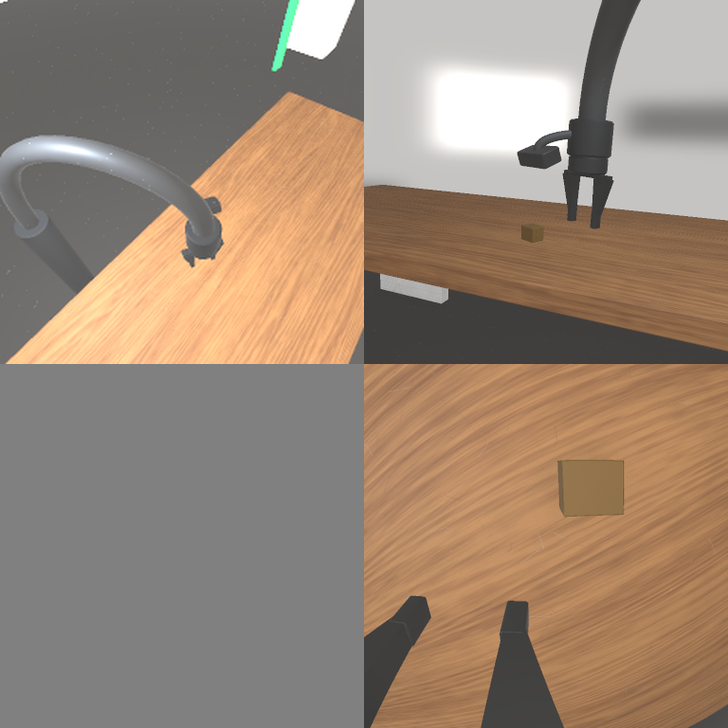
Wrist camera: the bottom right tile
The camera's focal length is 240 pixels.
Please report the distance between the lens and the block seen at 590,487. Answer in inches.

Approximately 4.0 inches.

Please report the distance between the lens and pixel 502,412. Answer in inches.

Approximately 4.3 inches.

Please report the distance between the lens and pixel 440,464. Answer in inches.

Approximately 4.6 inches.

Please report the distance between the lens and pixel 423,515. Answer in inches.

Approximately 4.9 inches.

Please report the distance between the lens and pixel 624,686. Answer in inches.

Approximately 7.1 inches.

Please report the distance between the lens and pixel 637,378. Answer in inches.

Approximately 4.1 inches.

